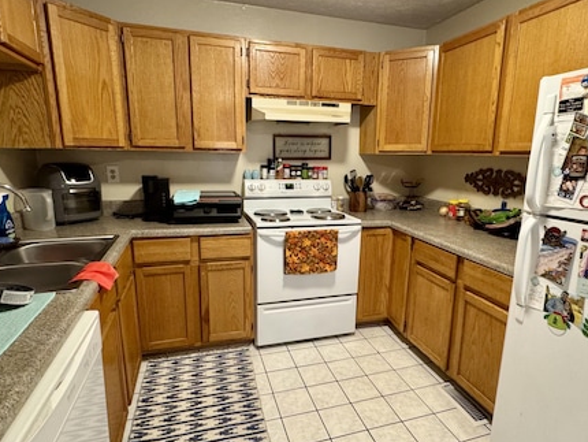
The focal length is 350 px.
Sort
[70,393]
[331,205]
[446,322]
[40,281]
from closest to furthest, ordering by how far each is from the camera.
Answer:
[70,393] → [40,281] → [446,322] → [331,205]

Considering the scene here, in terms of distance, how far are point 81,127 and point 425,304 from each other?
2.39m

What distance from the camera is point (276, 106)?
2488mm

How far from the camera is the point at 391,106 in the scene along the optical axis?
2683 millimetres

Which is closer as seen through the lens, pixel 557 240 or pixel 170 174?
pixel 557 240

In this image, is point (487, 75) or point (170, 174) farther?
point (170, 174)

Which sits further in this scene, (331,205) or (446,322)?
(331,205)

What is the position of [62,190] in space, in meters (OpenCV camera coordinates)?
(-1.40, -0.18, 2.21)

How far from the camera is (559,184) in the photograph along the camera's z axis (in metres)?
1.18

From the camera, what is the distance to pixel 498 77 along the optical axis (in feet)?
6.48

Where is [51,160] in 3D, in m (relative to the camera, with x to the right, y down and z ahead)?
(-1.73, -0.43, 2.62)

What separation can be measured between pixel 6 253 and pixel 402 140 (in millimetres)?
2508

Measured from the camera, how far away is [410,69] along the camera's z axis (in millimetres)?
2577

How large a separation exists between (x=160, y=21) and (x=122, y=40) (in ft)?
1.39

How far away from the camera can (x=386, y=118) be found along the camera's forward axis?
2.71m

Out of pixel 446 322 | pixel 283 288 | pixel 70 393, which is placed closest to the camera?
pixel 70 393

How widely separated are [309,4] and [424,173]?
1651 mm

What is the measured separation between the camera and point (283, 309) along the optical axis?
2.45 meters

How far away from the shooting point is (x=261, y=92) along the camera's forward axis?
252 centimetres

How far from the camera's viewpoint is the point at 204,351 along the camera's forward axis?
247 cm

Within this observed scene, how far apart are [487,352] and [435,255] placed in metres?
0.60

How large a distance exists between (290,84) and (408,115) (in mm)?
904

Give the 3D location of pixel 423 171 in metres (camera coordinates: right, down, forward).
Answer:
(1.18, -0.44, 3.15)
